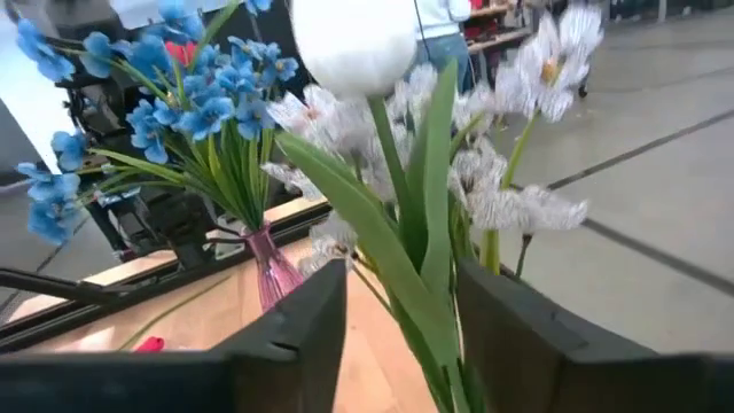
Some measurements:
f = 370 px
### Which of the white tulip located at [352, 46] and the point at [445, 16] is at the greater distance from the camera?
The point at [445, 16]

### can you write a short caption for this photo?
a gripper reaches toward fake flowers on a wooden table.

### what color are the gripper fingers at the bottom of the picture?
the gripper fingers are black.

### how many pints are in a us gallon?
8 pints

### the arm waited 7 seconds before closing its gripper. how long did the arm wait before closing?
it waited 7 seconds.

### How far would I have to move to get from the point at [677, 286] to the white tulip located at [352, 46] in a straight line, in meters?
1.81 meters

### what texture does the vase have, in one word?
ribbed

